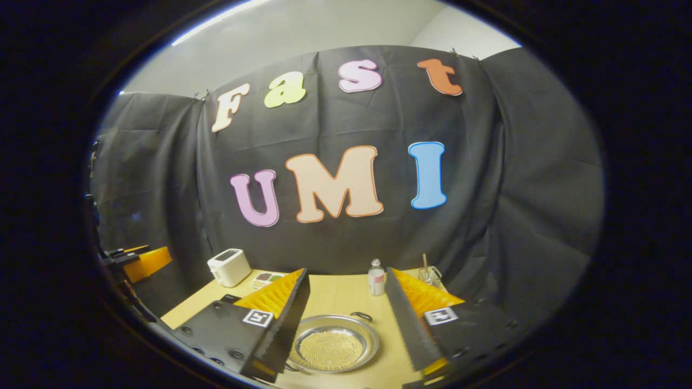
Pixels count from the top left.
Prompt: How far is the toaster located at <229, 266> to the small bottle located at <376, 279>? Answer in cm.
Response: Approximately 70.1 cm.

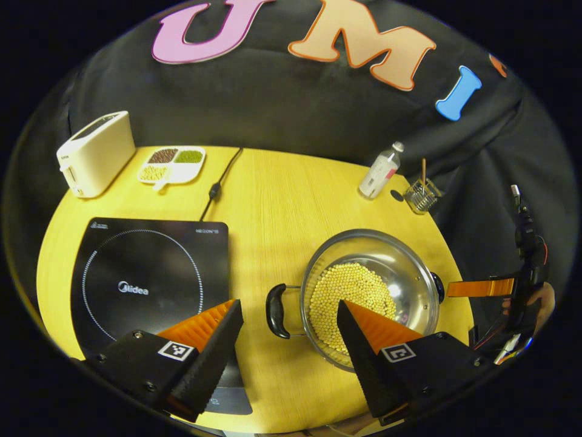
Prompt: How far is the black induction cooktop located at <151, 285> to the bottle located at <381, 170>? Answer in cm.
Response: Approximately 49.2 cm.

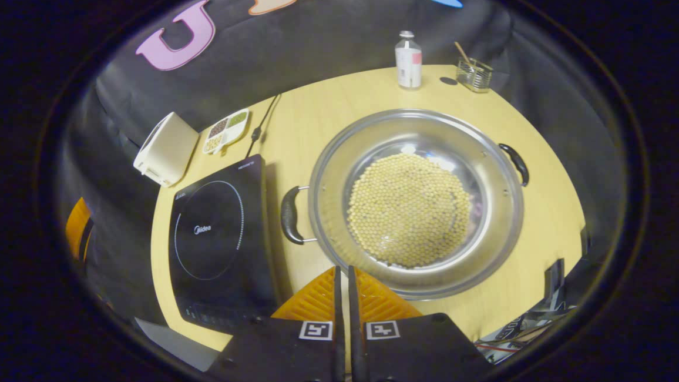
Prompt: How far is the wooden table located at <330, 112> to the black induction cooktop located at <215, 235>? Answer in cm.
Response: Approximately 38.0 cm.

